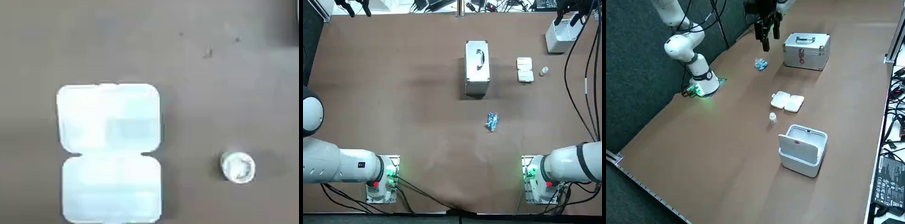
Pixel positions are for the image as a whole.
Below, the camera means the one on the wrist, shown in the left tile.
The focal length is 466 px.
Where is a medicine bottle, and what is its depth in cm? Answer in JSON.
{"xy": [238, 168], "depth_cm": 48.6}
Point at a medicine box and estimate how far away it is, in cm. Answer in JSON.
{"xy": [109, 156], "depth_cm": 51.5}
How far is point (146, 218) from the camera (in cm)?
51.8
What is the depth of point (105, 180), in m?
0.520
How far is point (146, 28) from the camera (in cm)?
50.3
